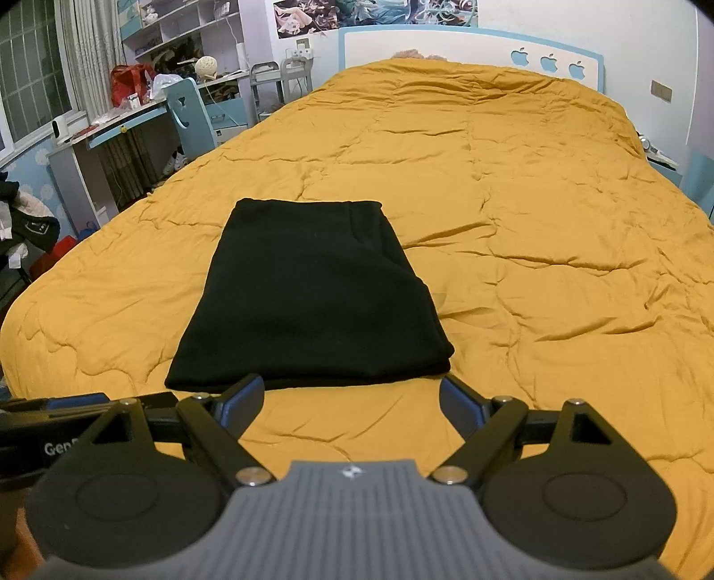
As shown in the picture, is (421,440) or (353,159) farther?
(353,159)

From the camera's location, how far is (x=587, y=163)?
74.2 centimetres

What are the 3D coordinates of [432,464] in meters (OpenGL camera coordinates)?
(0.062, -0.131, -0.242)

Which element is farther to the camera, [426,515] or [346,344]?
[346,344]

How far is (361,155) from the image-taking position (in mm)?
782

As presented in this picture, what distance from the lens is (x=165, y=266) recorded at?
0.47m

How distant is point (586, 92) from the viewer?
1151mm

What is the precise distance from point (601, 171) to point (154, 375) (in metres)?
1.08

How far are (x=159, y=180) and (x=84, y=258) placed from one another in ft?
8.01

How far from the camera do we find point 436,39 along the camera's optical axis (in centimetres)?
143.3

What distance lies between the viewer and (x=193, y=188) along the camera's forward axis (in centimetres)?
69.6

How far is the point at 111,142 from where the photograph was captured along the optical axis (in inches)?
75.94

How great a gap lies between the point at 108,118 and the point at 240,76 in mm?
987

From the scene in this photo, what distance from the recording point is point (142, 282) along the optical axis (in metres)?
0.44

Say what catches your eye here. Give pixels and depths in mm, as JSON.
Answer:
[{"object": "cluttered desk", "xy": [111, 129], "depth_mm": 1480}, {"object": "white headboard", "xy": [468, 47], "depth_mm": 1397}, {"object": "light blue chair", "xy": [187, 116], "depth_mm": 1139}]

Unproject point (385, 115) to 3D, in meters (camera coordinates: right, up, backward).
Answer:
(0.115, 0.715, -1.148)

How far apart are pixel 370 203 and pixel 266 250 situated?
7.04 inches

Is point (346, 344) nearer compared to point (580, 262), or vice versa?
point (346, 344)
